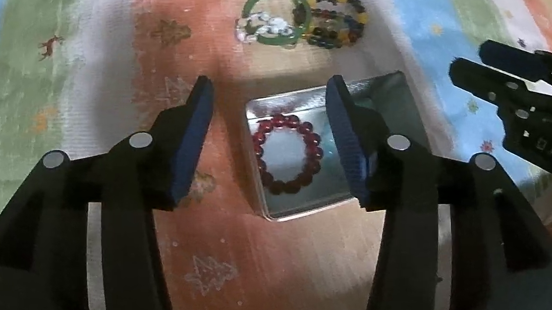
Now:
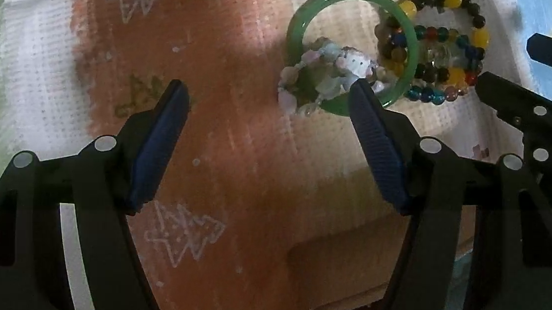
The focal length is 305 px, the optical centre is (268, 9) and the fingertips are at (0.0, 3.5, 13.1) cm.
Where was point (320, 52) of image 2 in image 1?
[259, 15]
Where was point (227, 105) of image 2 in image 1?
[209, 36]
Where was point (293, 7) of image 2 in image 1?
out of view
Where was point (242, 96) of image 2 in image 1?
[217, 32]
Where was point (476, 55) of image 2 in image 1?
[357, 26]
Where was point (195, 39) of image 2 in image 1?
[196, 6]
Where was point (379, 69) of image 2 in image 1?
[292, 27]
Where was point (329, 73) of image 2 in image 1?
[263, 24]
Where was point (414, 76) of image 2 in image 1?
[311, 32]
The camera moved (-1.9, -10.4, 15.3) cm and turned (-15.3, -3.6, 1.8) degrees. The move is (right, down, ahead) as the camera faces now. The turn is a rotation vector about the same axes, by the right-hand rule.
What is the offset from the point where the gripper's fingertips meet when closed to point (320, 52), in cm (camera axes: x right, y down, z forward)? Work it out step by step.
Same point in image 1: (259, 15)
Lens distortion: small
With the camera's turn undone = (259, 15) rotated by (15.3, 3.6, -1.8) degrees = (277, -68)
Shift in y = -68 - 52 = -120 px
Pixels from centre = -68 - 9 = -77 px
Depth = (focal length * move down - pixels from centre * move ahead) / shift = (305 * (-10.4) - (-77) * 15.3) / (-120) = (-3172 - (-1178.1)) / (-120) = -1993.9 / (-120) = 16.6 cm
Right of the camera = (x - centre x) * depth / focal length = (320 - 268) * 16.6 / 305 = 2.8 cm
Down from the camera = (y - centre y) * depth / focal length = (52 - 9) * 16.6 / 305 = 2.3 cm
From the fingertips = (right, down, depth) - fingertips = (2.8, 2.3, 16.6) - (0.0, 3.5, 13.1) = (2.8, -1.2, 3.5) cm
Is that point where the fingertips would close? no
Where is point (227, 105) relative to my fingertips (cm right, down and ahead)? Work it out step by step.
Same point in image 1: (209, 36)
Lens distortion: small
With the camera's turn undone = (209, 36) rotated by (15.3, 3.6, -1.8) degrees = (228, -44)
Shift in y = -44 - 105 = -149 px
Pixels from centre = -44 - 9 = -53 px
Depth = (focal length * move down - pixels from centre * move ahead) / shift = (305 * (-10.4) - (-53) * 15.3) / (-149) = (-3172 - (-810.9)) / (-149) = -2361.1 / (-149) = 15.8 cm
Right of the camera: about -2.2 cm
Down from the camera: about 5.2 cm
From the fingertips = (right, down, depth) - fingertips = (-2.2, 5.2, 15.8) - (0.0, 3.5, 13.1) = (-2.2, 1.7, 2.7) cm
Is that point where the fingertips would close? no
